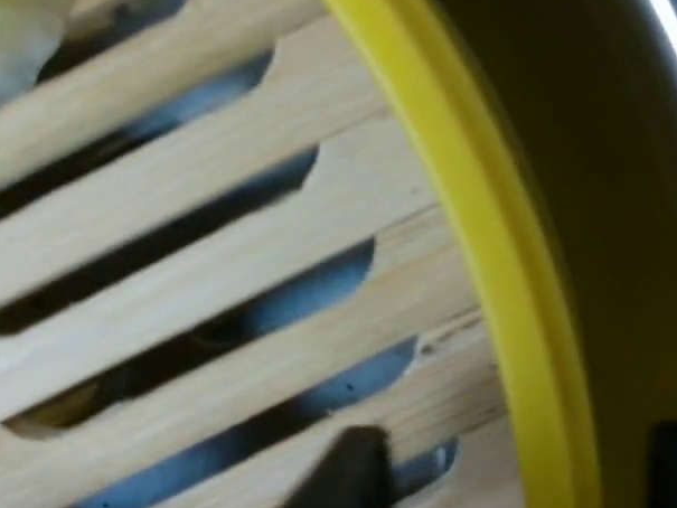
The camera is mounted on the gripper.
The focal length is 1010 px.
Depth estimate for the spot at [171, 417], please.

14.3 centimetres

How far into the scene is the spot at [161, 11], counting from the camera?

14.0 centimetres

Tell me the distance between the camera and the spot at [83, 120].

14.2 centimetres

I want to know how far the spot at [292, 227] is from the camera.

13.7 centimetres

